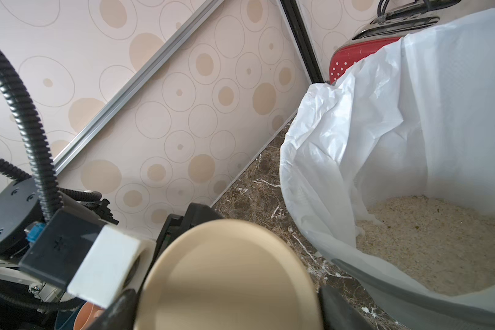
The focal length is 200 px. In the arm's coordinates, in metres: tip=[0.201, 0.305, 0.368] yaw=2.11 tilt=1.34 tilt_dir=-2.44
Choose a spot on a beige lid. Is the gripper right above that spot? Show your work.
Beige lid: at (228, 307)
Going straight down, the gripper lands at: (230, 299)
Gap right in the image ≈ 0.004 m
Gap up in the image ≈ -0.006 m
Image right, in the arm's axes = (cos(yaw), sin(yaw)) = (cos(2.11), sin(2.11)) = (-0.513, 0.858)
Image up, in the arm's axes = (-sin(yaw), cos(yaw)) = (-0.858, -0.513)
Move = gap right × image right + gap up × image up = 0.004 × (-0.513, 0.858) + (-0.006) × (-0.858, -0.513) = (0.003, 0.007) m
Target = tip + move = (0.201, 0.305) + (0.003, 0.007) = (0.204, 0.312) m
Length of the move = √(0.003² + 0.007²) = 0.008 m
Lined up (within 0.02 m)? 0.008 < 0.02, so yes
